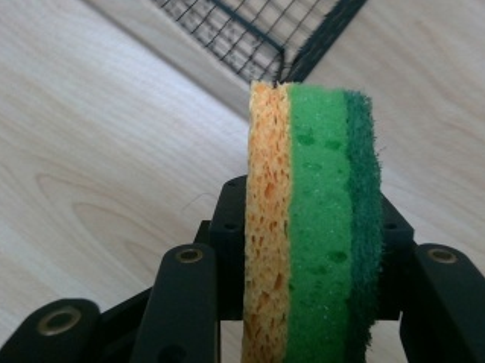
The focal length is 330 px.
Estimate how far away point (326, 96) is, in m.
0.073
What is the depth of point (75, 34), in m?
0.207
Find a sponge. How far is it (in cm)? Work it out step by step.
Pixel: (312, 222)
Endpoints: (245, 222), (380, 225)
Size in the image = sqrt((380 - 245)^2 + (225 - 222)^2) = 135 px
Actual size ≈ 2.8 cm
Distance = focal length * actual size / size in the image = 330 * 2.8 / 135 = 6.8 cm
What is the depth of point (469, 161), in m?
0.212
